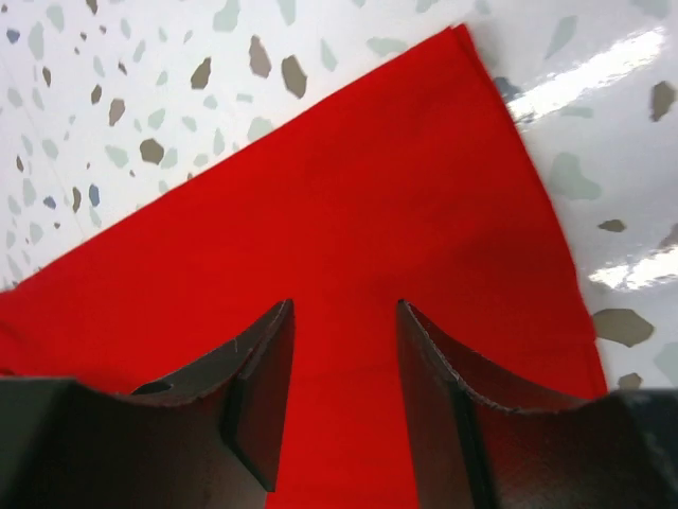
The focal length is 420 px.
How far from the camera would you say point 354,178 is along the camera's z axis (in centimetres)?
19.6

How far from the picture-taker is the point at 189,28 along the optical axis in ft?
0.734

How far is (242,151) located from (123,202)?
112mm

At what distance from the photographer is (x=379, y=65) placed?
0.184m

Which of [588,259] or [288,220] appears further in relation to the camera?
[288,220]

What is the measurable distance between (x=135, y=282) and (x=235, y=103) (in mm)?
147

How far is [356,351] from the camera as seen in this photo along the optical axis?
8.56 inches

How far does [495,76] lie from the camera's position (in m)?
0.165

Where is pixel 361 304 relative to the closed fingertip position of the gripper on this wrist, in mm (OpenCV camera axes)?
(9, 4, 60)

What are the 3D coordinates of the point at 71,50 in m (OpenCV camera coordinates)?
(-0.180, -0.137, 0.269)

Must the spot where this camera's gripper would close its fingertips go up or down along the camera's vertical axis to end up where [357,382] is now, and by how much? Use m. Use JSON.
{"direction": "down", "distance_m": 0.047}

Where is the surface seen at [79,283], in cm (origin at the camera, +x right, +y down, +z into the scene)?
(-20.5, 1.7, 31.6)

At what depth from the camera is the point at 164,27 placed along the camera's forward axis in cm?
23.1

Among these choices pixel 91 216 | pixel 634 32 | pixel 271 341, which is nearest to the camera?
pixel 271 341

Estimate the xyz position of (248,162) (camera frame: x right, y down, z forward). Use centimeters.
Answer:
(-5.3, -5.2, 22.1)

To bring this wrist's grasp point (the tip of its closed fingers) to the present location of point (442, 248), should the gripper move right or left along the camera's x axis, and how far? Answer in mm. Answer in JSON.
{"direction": "right", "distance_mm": 43}

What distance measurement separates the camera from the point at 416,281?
19.4 cm

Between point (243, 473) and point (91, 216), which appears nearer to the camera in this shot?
point (243, 473)

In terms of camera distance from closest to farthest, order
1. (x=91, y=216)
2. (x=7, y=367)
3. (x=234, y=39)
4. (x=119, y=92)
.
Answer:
(x=234, y=39), (x=119, y=92), (x=91, y=216), (x=7, y=367)

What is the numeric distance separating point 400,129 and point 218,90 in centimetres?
10.9

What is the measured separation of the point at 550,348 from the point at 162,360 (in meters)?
0.246

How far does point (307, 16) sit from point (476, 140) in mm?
99

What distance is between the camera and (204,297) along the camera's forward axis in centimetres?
25.8

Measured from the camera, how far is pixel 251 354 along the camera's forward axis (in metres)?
0.094

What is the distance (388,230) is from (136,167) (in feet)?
0.581

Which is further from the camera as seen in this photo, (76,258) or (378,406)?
(76,258)

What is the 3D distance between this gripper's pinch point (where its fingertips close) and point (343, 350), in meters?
0.077
